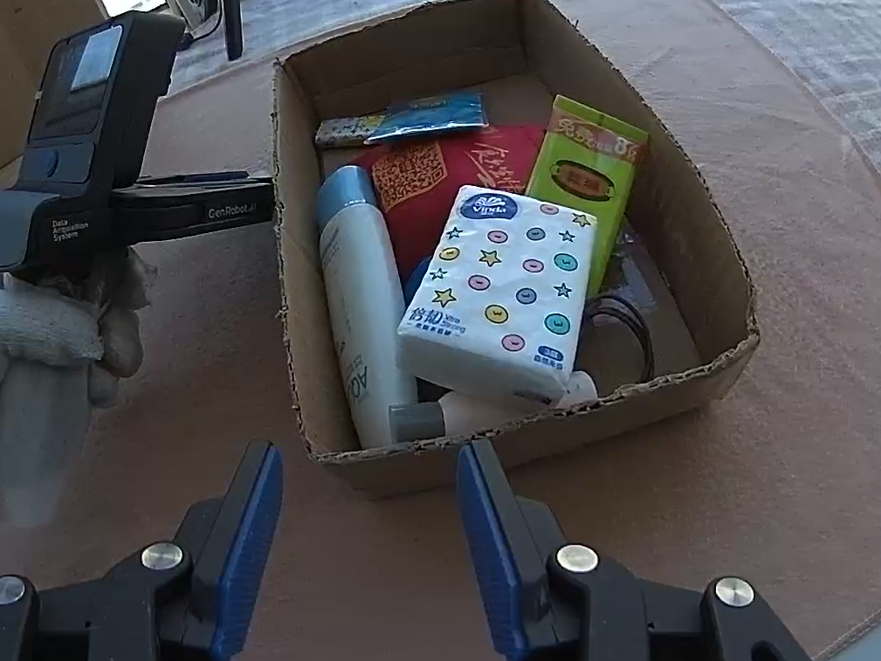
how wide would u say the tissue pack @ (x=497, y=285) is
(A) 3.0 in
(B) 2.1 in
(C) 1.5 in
B
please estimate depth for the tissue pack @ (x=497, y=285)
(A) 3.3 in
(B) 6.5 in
B
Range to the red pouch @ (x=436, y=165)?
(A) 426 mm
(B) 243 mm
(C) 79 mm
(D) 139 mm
B
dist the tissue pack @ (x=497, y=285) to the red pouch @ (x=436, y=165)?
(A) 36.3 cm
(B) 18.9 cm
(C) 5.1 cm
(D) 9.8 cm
D
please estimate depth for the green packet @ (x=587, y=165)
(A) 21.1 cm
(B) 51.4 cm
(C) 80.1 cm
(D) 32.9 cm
A
